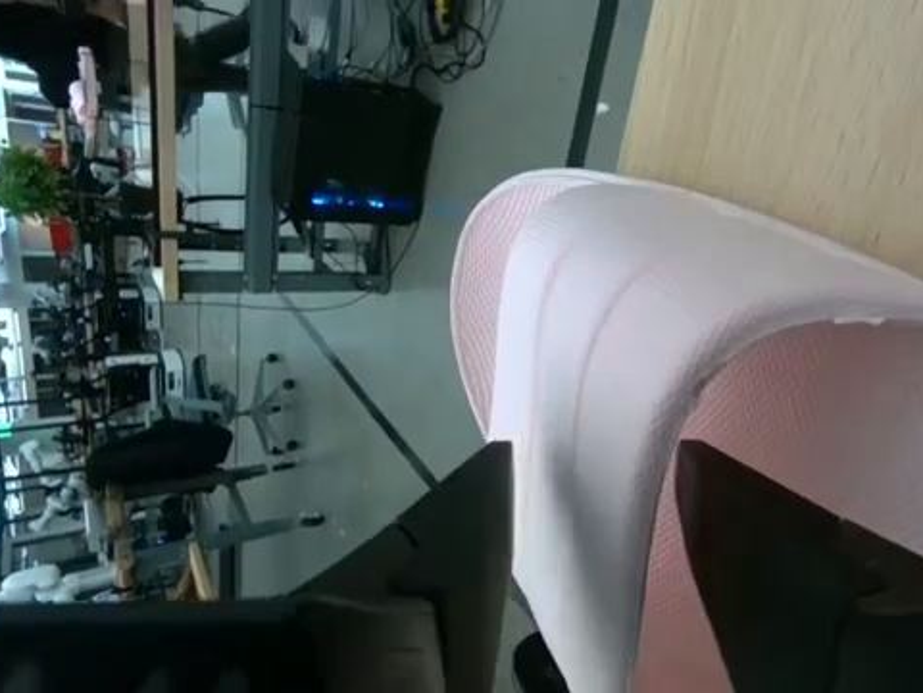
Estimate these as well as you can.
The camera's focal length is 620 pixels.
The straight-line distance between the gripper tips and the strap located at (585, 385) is 0.5 in.
